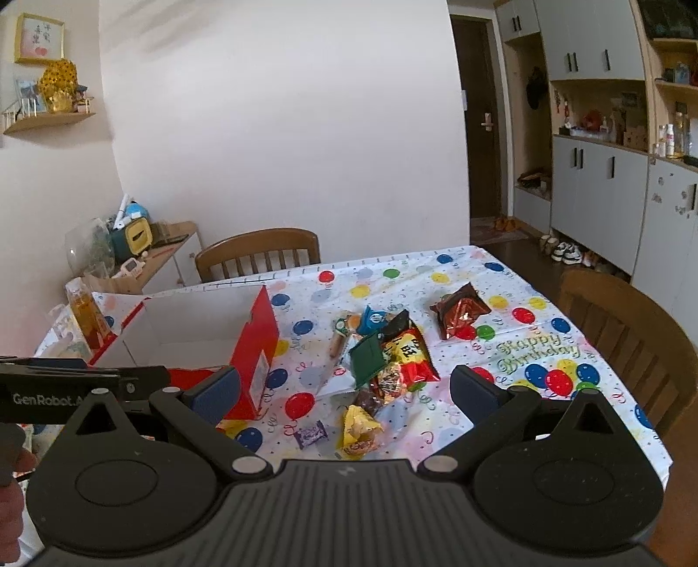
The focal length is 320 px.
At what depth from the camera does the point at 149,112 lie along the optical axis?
1.09 meters

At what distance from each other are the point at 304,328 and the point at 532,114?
3.13m

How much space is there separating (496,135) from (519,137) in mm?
249

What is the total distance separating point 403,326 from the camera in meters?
0.45

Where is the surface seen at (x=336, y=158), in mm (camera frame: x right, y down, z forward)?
(-40, -554, 1290)

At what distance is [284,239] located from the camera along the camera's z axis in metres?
1.07

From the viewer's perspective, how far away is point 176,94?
3.519 feet

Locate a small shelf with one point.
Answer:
(48, 120)

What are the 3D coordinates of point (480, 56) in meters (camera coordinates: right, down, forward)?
(1.299, -2.268, 2.350)

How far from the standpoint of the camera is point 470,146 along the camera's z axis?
2.75 m

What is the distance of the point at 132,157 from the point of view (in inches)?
45.93

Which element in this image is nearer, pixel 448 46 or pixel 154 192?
pixel 448 46

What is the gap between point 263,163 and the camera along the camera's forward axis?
126.9 cm

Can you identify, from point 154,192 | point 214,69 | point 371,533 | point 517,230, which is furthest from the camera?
point 517,230

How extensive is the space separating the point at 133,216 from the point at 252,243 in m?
0.57

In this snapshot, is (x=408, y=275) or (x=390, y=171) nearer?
(x=408, y=275)

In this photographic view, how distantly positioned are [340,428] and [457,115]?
1.36 m

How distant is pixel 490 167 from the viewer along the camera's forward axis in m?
2.85

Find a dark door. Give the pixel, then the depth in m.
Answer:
(481, 122), 2.653 m

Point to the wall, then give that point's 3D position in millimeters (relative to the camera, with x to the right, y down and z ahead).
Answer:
(283, 131), at (-254, -657, 1214)
